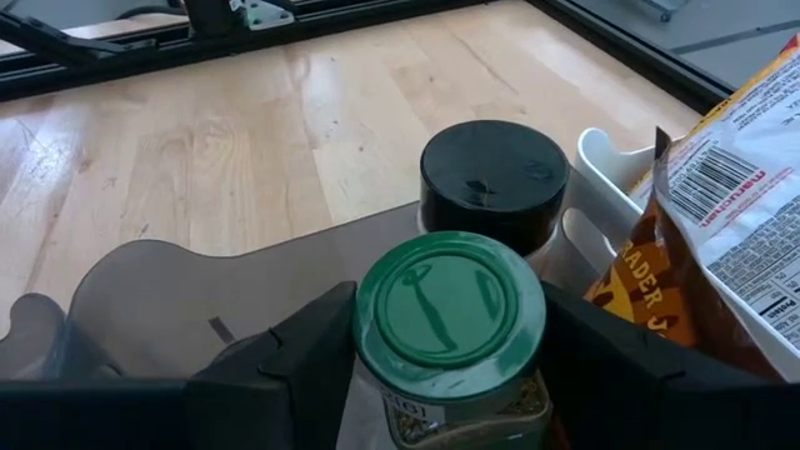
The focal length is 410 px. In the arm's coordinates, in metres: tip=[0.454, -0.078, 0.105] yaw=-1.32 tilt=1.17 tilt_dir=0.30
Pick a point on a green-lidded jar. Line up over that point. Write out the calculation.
Green-lidded jar: at (451, 311)
Where the gripper would land: (441, 297)
Offset right in the picture ≈ 0.002 m
Offset up in the picture ≈ -0.012 m
Picture right, in the arm's axes = (cos(yaw), sin(yaw)) = (cos(-1.32), sin(-1.32)) = (0.248, -0.969)
Picture up, in the arm's axes = (-sin(yaw), cos(yaw)) = (0.969, 0.248)
Move = offset right · picture right + offset up · picture up = 0.002 · (0.248, -0.969) + (-0.012) · (0.969, 0.248) = (-0.011, -0.005) m
Target = tip + move = (0.454, -0.078) + (-0.011, -0.005) = (0.443, -0.083) m
Distance to move = √((-0.011)² + (-0.005)²) = 0.012 m
Already lined up (within 0.02 m)? 0.012 < 0.02, so yes
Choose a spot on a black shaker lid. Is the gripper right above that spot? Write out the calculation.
Black shaker lid: at (491, 175)
Where the gripper would land: (441, 297)
Offset right in the picture ≈ 0.017 m
Offset up in the picture ≈ 0.031 m
Picture right, in the arm's axes = (cos(yaw), sin(yaw)) = (cos(-1.32), sin(-1.32)) = (0.248, -0.969)
Picture up, in the arm's axes = (-sin(yaw), cos(yaw)) = (0.969, 0.248)
Move = offset right · picture right + offset up · picture up = 0.017 · (0.248, -0.969) + 0.031 · (0.969, 0.248) = (0.034, -0.009) m
Target = tip + move = (0.454, -0.078) + (0.034, -0.009) = (0.488, -0.087) m
Distance to move = √(0.034² + (-0.009)²) = 0.035 m
Lined up (within 0.02 m)? 0.035 ≥ 0.02, so no
